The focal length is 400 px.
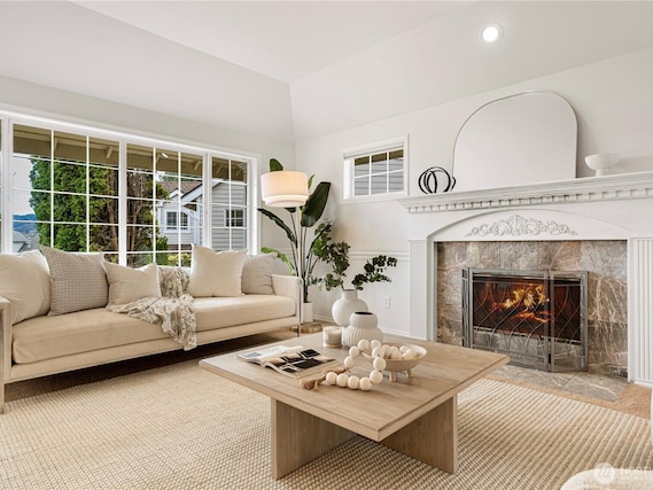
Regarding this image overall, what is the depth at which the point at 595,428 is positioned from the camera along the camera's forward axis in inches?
82.2

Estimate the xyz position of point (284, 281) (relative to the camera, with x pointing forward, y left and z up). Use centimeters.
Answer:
(419, 44, -38)

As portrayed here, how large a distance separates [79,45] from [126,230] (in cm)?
166

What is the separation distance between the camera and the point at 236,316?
11.5 feet

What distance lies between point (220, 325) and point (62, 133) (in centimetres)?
231

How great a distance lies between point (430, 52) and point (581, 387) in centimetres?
292

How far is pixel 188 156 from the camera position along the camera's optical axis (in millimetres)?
4556

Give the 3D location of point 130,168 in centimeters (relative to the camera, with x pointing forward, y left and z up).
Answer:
(410, 201, 79)

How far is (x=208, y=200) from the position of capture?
466cm

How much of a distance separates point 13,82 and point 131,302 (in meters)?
2.07

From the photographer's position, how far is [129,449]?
1.91 metres

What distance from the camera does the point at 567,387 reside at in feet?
9.00

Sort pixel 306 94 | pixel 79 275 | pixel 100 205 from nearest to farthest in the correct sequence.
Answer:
pixel 79 275 → pixel 100 205 → pixel 306 94

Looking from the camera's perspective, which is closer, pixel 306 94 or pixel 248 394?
pixel 248 394

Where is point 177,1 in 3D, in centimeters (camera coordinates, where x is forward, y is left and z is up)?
(307, 114, 186)

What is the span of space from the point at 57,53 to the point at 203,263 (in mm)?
2105

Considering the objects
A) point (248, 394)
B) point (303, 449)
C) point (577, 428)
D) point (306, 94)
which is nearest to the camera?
point (303, 449)

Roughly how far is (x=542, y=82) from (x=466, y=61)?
0.65 m

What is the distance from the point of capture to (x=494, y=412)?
2.31m

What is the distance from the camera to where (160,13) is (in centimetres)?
320

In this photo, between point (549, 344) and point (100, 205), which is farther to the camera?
point (100, 205)

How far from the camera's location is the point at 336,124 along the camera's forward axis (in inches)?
190

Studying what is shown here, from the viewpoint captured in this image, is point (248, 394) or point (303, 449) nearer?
point (303, 449)
